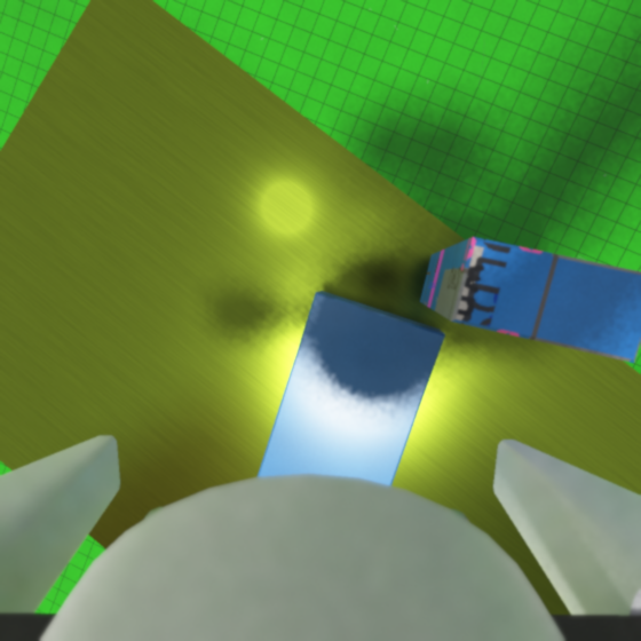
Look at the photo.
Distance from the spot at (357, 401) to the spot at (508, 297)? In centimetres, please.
9.6 cm.
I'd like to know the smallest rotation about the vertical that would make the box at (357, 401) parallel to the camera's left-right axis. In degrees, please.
72 deg.
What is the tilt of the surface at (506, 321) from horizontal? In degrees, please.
0 deg.
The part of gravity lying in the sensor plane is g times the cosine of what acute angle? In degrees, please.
81 deg.
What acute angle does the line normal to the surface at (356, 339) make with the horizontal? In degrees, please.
90 deg.
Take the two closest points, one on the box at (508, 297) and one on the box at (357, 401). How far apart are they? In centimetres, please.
0.9 cm.
